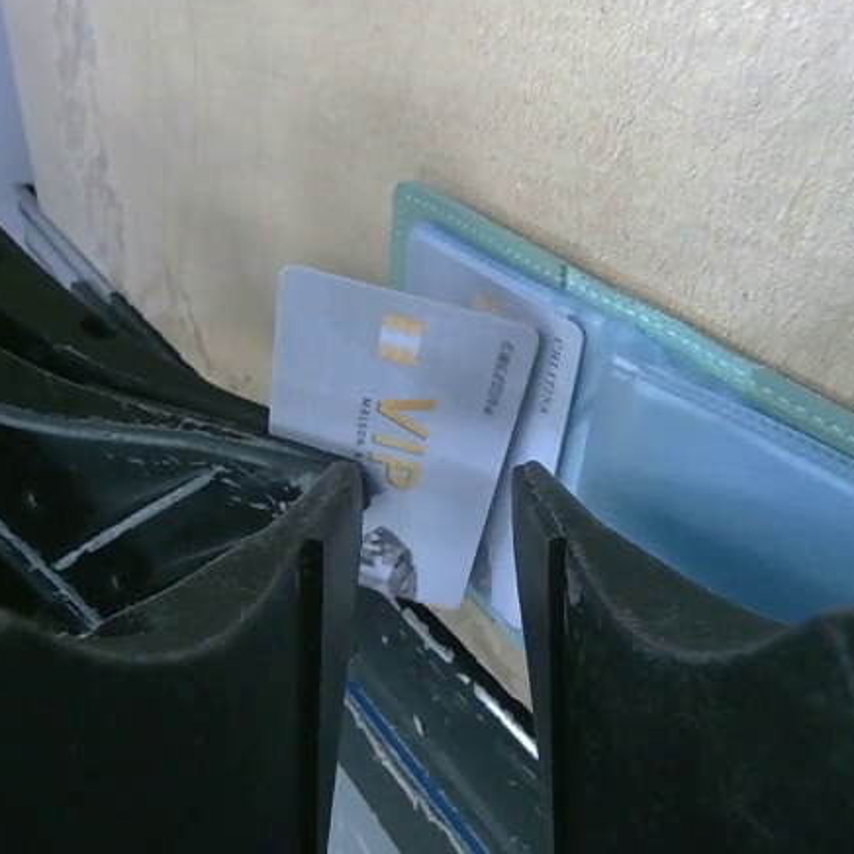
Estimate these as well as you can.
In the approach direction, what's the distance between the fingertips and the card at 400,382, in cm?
2.2 centimetres
